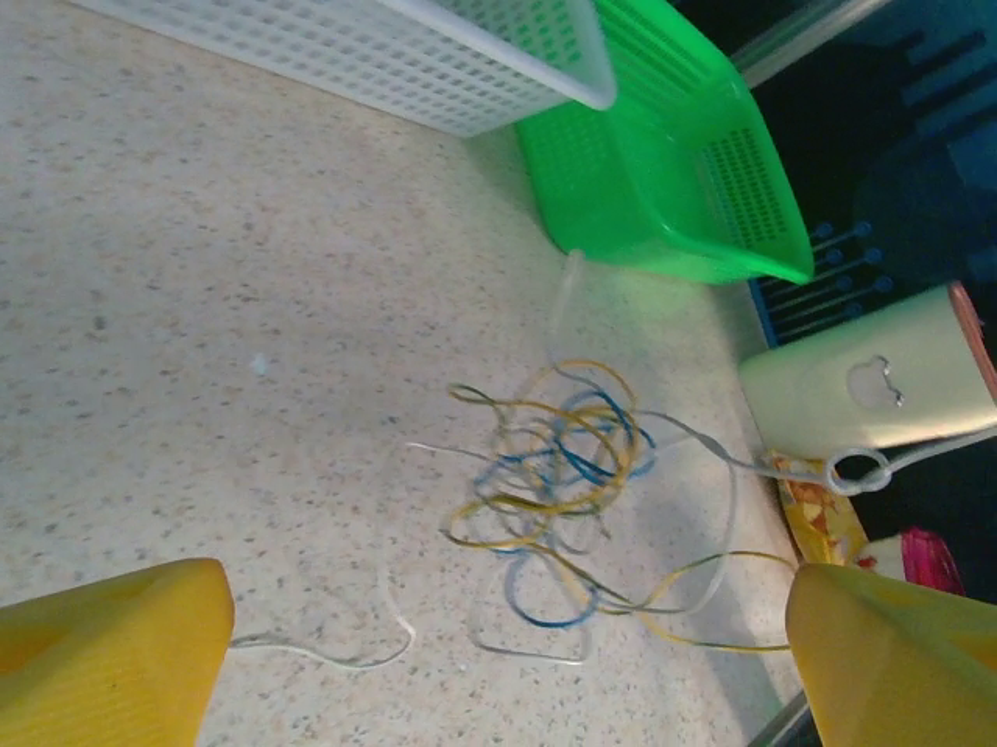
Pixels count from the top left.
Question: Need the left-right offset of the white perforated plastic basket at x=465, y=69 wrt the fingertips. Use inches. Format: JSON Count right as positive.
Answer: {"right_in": -1.0}

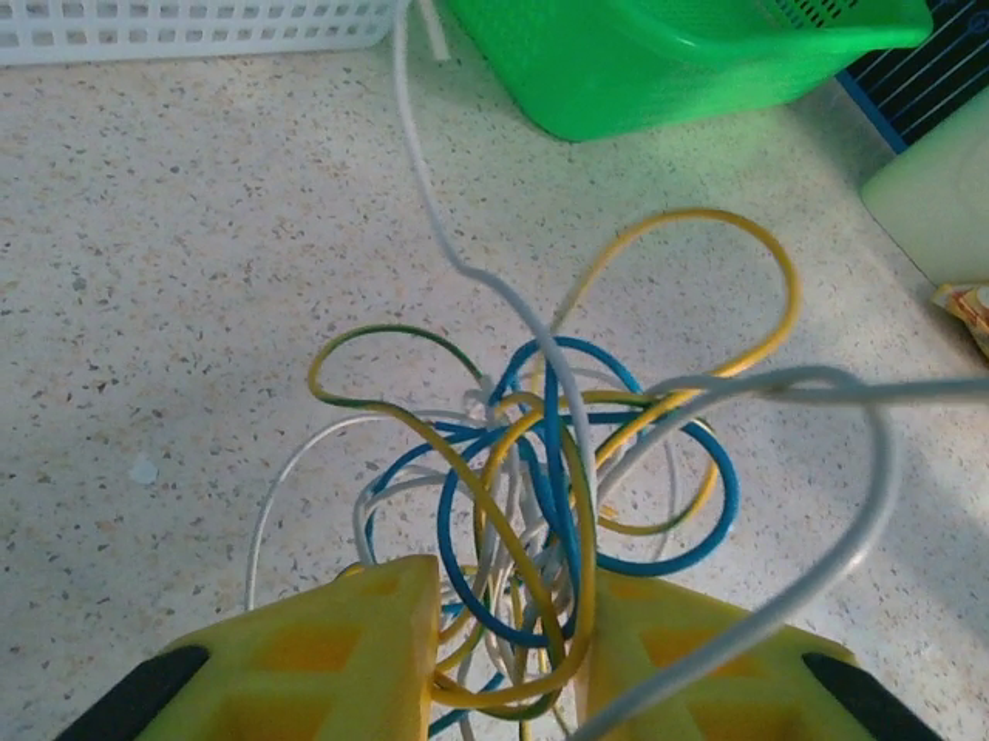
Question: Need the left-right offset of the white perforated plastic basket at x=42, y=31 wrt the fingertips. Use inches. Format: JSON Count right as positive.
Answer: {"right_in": -6.5}

